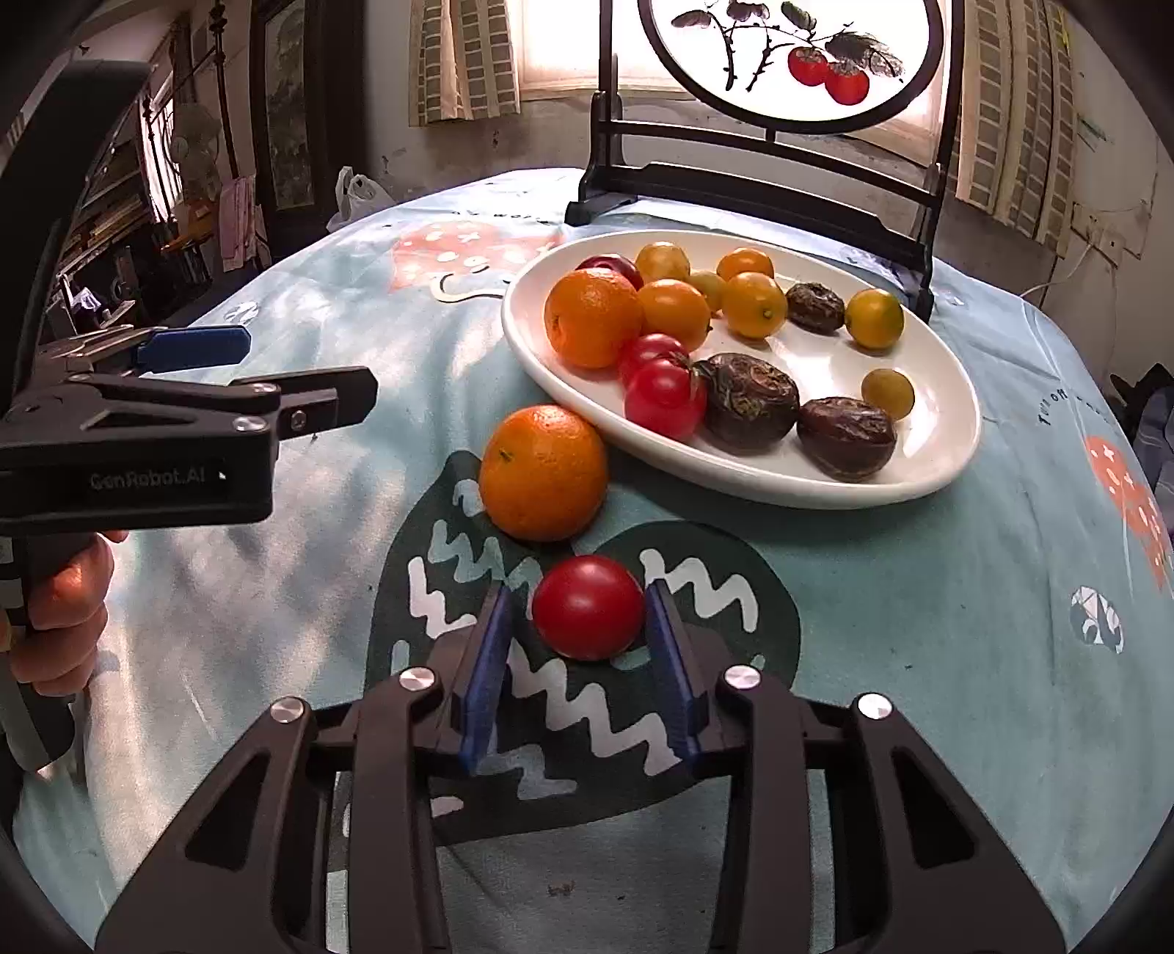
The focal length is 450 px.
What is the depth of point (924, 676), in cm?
11.1
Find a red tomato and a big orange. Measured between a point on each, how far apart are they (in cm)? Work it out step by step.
Red tomato: pixel (588, 604), depth: about 11.4 cm
Big orange: pixel (544, 465), depth: about 13.3 cm
Difference across the image: about 3.9 cm
Depth difference = 13.3 - 11.4 = 1.9 cm
Total distance = sqrt(difference across the image^2 + depth difference^2) = sqrt(3.9^2 + 1.9^2) = 4.3 cm
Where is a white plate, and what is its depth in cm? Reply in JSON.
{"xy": [939, 435], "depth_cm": 16.6}
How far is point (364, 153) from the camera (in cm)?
113.8
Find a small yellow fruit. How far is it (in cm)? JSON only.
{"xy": [874, 316], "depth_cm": 21.6}
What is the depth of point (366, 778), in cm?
5.0
